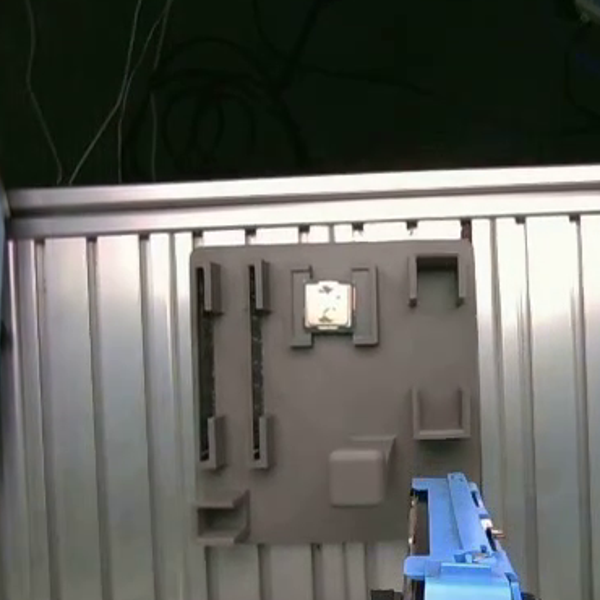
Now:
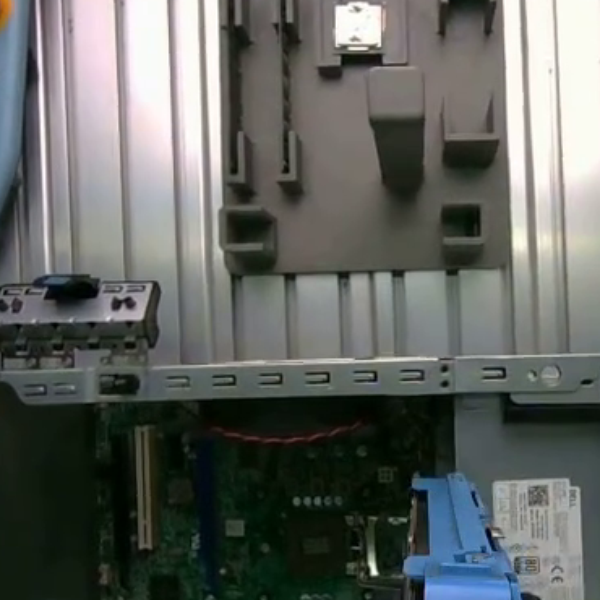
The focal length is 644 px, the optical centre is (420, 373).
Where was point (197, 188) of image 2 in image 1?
[170, 455]
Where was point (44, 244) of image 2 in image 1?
[20, 504]
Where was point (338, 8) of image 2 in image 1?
[308, 288]
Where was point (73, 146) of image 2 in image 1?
[47, 411]
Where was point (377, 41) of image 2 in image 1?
[346, 321]
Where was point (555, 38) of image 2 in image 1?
[528, 304]
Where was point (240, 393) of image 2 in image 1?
out of view
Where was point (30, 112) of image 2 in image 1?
[4, 377]
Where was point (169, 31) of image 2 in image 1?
[141, 297]
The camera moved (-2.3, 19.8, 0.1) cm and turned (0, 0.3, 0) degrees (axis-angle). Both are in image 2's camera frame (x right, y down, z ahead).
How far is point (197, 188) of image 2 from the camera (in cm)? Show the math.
Match in image 1: (170, 455)
Lens distortion: small
With the camera's turn undone = (170, 455) rotated by (0, -0.3, 0) degrees = (166, 455)
Parallax in y = 455 - 188 = 267 px
Pixels from centre = 455 - 373 = 82 px
Depth = (focal length * move down - pixels from centre * move ahead) / parallax = (644 * 19.8 - 82 * 0.1) / 267 = (12751.2 - 8.2) / 267 = 12743 / 267 = 47.7 cm
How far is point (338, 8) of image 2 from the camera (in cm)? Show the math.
Match in image 1: (308, 288)
Lens distortion: small
With the camera's turn undone = (308, 288) rotated by (0, -0.3, 0) degrees = (305, 288)
Parallax in y = 288 - 8 = 280 px
Pixels from centre = 288 - 373 = -85 px
Depth = (focal length * move down - pixels from centre * move ahead) / parallax = (644 * 19.8 - (-85) * 0.1) / 280 = (12751.2 - (-8.5)) / 280 = 12759.7 / 280 = 45.6 cm
